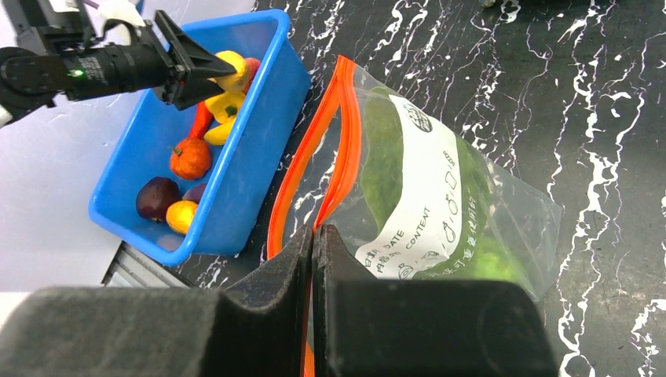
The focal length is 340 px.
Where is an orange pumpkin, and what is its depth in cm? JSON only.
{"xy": [190, 162], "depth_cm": 61.3}
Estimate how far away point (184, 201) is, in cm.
57.7
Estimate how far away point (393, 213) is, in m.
0.163
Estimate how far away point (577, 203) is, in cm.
33.8
